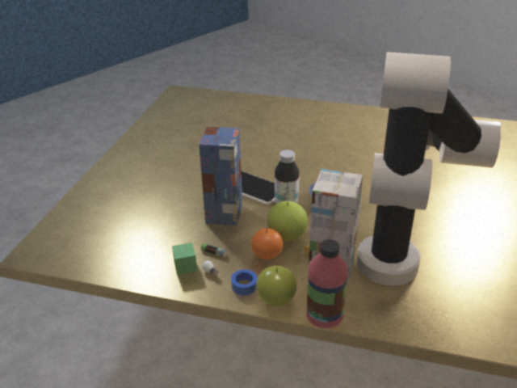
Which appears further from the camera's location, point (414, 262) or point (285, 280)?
point (414, 262)

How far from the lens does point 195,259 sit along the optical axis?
106.8 centimetres

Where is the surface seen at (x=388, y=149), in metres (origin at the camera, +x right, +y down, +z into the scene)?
(0.210, -0.071, 0.939)

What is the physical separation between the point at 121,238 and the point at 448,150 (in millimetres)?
654

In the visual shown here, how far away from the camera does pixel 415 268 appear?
104.1cm

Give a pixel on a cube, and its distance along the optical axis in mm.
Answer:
(184, 258), 1060 mm

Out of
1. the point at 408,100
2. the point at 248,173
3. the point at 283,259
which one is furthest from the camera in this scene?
the point at 248,173

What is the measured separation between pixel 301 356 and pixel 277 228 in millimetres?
724

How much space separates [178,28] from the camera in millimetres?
3815

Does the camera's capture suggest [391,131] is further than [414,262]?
No

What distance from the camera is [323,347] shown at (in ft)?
5.68

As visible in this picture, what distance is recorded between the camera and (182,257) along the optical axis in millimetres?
1058

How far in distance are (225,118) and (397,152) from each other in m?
0.75

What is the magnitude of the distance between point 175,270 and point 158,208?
8.18 inches

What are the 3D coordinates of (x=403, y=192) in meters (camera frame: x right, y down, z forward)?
(0.236, -0.002, 0.944)

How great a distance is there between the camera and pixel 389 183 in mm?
944

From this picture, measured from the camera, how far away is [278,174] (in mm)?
1185

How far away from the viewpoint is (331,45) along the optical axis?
149.46 inches
